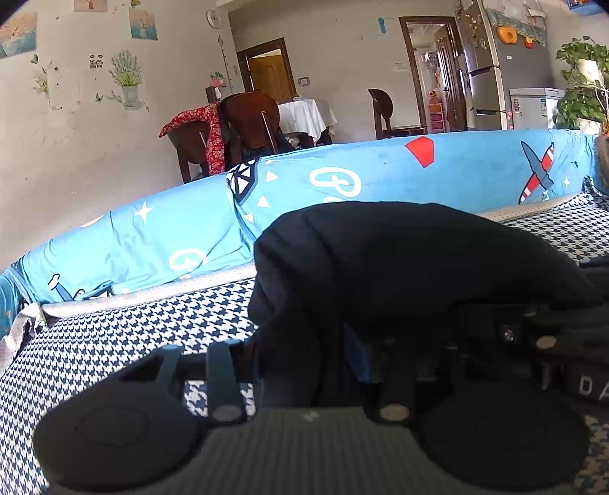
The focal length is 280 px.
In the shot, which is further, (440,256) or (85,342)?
(85,342)

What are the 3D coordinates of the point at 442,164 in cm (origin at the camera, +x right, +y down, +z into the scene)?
(24.3, -18.1, 46.0)

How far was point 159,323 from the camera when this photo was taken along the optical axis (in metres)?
0.40

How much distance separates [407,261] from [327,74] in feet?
13.86

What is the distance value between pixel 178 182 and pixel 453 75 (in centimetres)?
404.5

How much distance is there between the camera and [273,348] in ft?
0.37

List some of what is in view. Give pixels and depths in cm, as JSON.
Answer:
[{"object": "blue cartoon-print backrest", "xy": [343, 183], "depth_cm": 46.4}, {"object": "fridge", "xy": [495, 69], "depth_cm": 135.0}, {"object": "black garment", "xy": [400, 267], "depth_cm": 13.7}, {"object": "white-covered table", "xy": [305, 116], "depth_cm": 174.2}, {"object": "houndstooth seat", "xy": [114, 343], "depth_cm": 37.1}]

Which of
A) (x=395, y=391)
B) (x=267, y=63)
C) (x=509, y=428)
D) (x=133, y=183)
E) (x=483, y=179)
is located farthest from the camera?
(x=267, y=63)

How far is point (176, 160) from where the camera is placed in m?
1.76

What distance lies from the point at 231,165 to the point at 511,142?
4.579ft

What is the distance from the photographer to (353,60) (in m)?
3.21

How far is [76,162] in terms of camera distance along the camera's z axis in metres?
1.00

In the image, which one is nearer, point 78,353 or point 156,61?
point 78,353

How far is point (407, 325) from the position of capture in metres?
0.12

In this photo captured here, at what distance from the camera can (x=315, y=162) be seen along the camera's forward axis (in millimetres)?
461

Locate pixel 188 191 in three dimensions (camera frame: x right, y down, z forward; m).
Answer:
(-0.219, -0.129, 0.468)

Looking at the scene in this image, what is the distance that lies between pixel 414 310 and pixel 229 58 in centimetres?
345.4

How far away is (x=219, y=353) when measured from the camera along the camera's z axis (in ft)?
0.30
